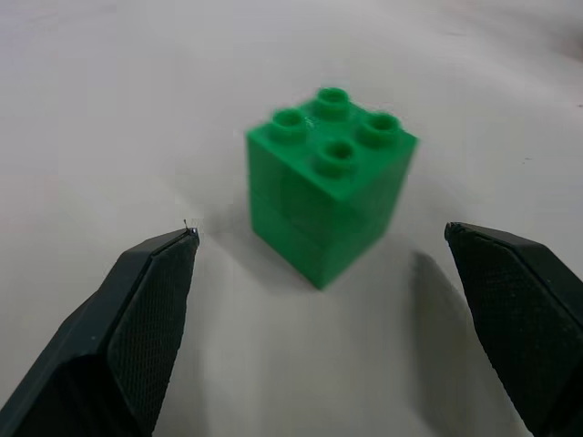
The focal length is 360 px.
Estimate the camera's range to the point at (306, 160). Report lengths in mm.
86 mm.
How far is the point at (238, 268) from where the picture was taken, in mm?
108 mm.
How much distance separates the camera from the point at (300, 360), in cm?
9.0 cm.
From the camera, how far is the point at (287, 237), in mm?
102 mm.
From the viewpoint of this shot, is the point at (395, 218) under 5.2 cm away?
No.
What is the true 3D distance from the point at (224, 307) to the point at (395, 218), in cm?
6.3 cm.
